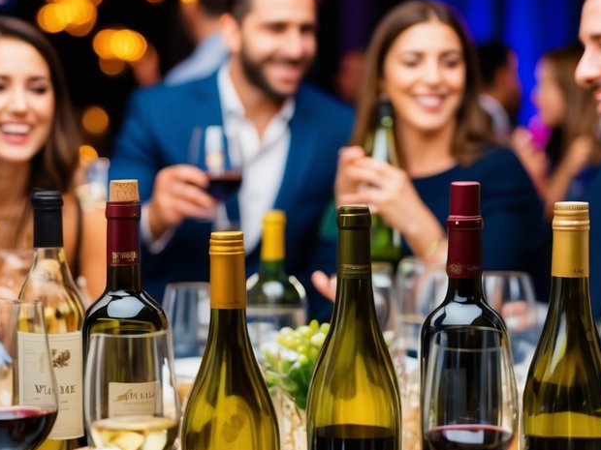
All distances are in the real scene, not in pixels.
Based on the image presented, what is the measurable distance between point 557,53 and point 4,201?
3.37 m

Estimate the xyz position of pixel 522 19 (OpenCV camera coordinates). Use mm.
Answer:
(1418, -1309, 7536)

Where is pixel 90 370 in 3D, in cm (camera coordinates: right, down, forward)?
(-20, 14, 115)

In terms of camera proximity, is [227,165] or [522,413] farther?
[227,165]

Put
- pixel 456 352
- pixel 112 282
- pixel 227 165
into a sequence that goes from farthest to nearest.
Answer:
pixel 227 165 → pixel 112 282 → pixel 456 352

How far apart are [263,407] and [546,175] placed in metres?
5.05

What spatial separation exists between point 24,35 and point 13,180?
38 centimetres

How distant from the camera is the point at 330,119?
391cm

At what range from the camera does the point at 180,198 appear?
292 cm

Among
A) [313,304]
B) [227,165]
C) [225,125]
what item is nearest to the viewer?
[227,165]

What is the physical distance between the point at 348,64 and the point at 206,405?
6.54 m

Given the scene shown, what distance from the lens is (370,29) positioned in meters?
10.6

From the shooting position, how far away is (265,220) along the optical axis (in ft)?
7.52

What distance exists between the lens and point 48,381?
1.24 meters

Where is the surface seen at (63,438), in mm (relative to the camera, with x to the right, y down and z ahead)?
(-283, 257, 1423)

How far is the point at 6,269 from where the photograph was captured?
2.63 meters

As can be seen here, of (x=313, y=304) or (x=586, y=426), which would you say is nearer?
(x=586, y=426)

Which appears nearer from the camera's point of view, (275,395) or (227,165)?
(275,395)

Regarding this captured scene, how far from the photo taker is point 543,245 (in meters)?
3.52

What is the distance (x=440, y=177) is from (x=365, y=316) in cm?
230

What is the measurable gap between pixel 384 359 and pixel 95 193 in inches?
94.7

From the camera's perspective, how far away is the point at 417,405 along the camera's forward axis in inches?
64.8

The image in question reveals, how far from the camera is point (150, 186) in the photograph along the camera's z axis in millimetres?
3866
